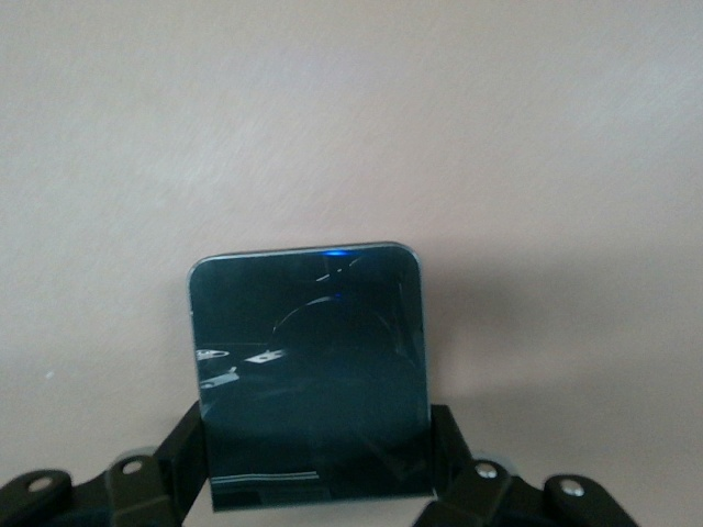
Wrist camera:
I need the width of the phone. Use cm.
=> 7.2 centimeters.
